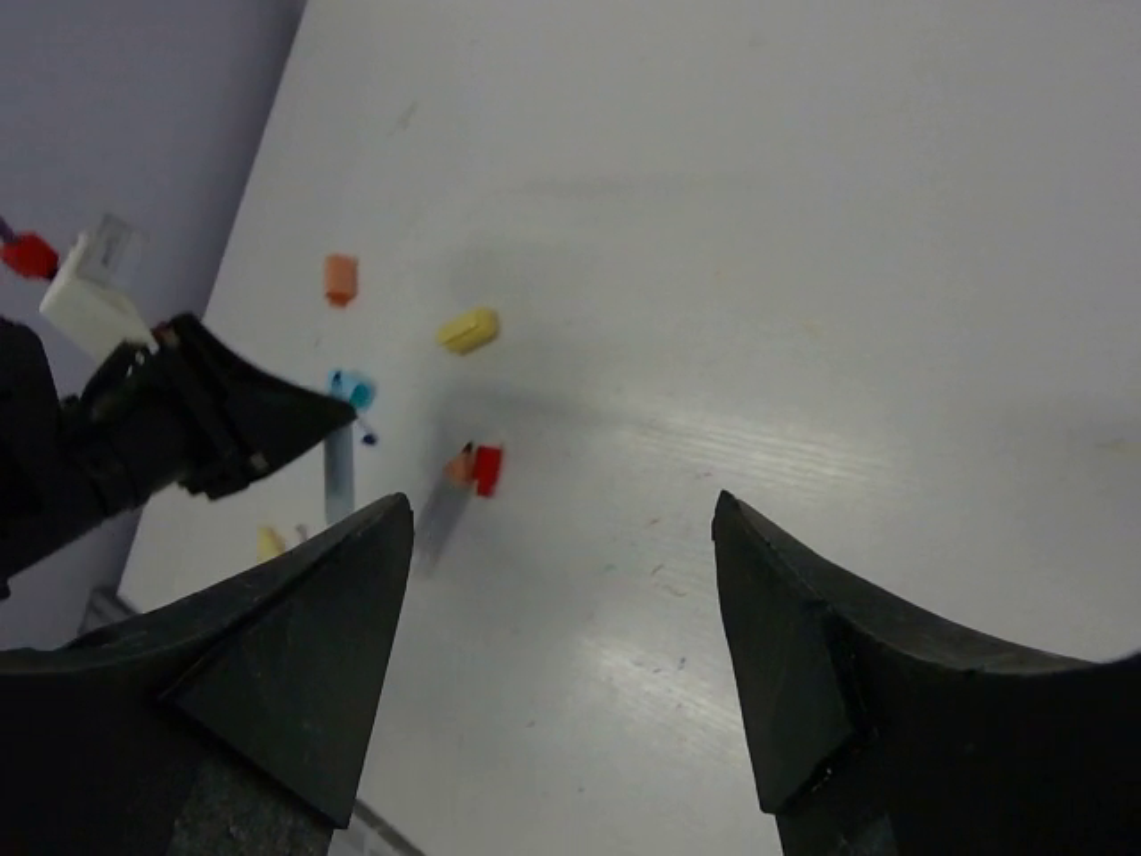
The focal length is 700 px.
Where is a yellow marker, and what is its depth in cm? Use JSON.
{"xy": [469, 330], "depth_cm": 50.0}
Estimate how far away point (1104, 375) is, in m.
0.30
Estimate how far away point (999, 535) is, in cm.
30.9
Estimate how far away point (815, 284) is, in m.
0.38
